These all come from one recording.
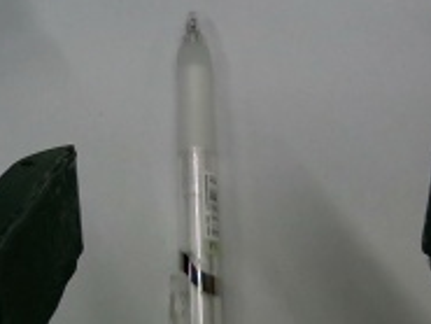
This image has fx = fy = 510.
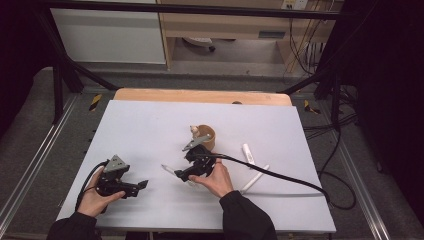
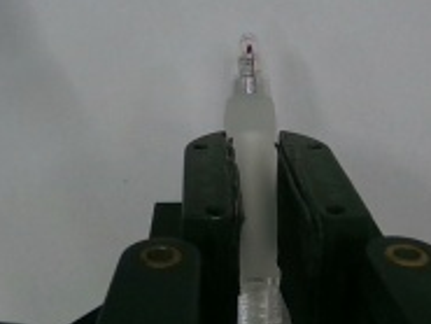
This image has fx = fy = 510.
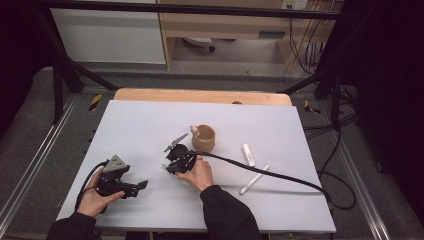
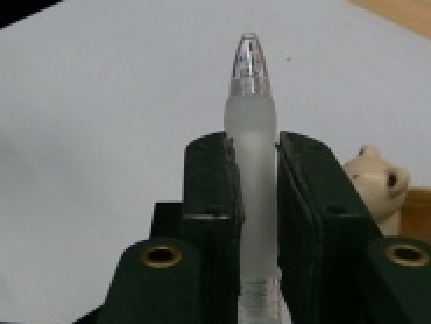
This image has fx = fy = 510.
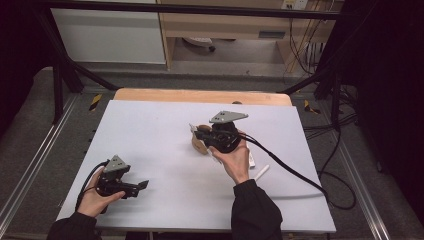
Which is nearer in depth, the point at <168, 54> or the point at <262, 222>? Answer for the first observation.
point at <262, 222>

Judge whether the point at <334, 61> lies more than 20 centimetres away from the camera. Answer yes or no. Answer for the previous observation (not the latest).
Yes.

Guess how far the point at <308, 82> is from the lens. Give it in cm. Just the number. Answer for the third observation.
12.9

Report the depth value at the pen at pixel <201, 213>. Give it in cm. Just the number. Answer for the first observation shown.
15.5

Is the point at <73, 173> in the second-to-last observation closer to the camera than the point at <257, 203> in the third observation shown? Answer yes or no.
No.

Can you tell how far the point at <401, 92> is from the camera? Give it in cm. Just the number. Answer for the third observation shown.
12.5

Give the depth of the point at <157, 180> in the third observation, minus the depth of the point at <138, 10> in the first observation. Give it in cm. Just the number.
-6.1

